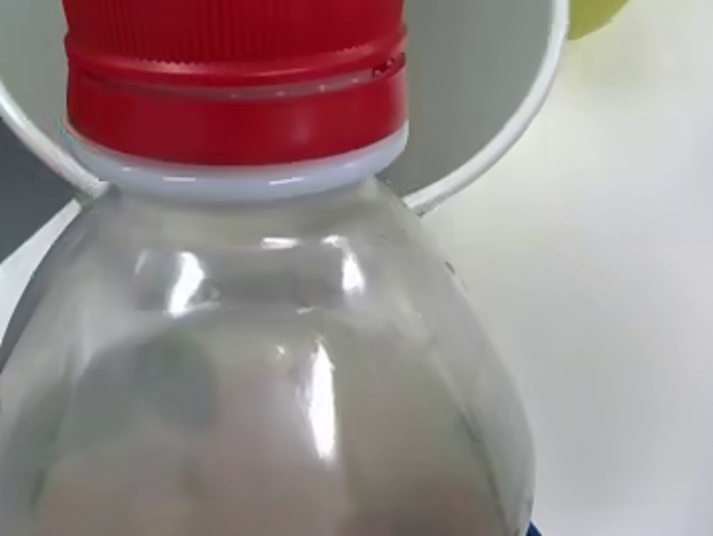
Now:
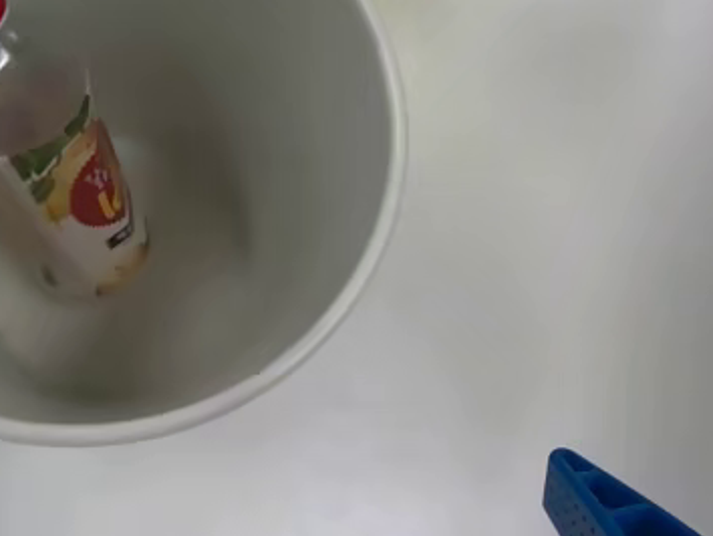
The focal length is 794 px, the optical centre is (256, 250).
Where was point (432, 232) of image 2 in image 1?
[564, 280]
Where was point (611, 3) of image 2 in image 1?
out of view
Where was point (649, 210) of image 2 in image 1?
out of view
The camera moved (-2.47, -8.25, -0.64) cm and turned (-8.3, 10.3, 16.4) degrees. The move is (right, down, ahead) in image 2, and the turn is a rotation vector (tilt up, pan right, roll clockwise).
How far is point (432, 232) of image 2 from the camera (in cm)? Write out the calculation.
In image 1: (564, 280)
Lens distortion: small
Without the rotation = (564, 280) rotated by (8.3, -10.3, -16.4) degrees = (393, 102)
Disparity in y = 102 − 232 = -130 px
Pixels from centre = 102 − 250 = -148 px
Depth = (focal length × move down − pixels from centre × move ahead) / disparity = (794 × (-8.25) − (-148) × (-0.64)) / (-130) = (-6550.5 − 94.72) / (-130) = -6645.22 / (-130) = 51.1 cm
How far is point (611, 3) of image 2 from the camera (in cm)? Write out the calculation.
In image 1: out of view, so can't triangulate
Depth ≈ 57.1 cm
